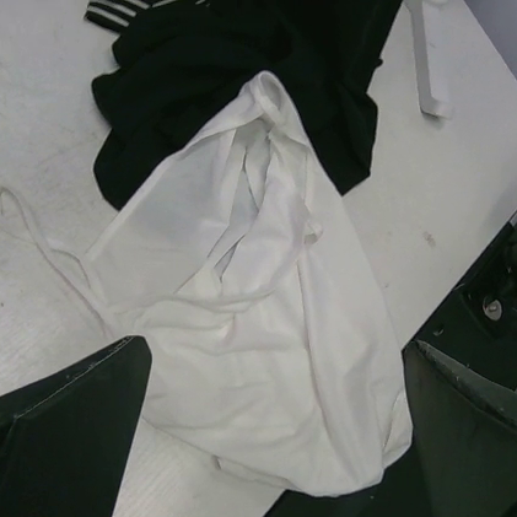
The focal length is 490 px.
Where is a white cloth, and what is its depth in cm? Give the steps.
Position in the image: (232, 262)
Edge pixels: (164, 160), (343, 493)
Apparent span = √((343 - 164)² + (493 - 160)²) = 378 px
Actual span ≈ 29.9 cm
Distance from the camera = focal length × actual span / apparent span = 490 × 29.9 / 378 = 38.8 cm
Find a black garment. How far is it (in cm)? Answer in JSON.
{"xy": [186, 57], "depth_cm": 36.7}
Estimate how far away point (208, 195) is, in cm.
39.5
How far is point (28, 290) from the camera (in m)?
0.331
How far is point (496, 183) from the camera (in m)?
0.605
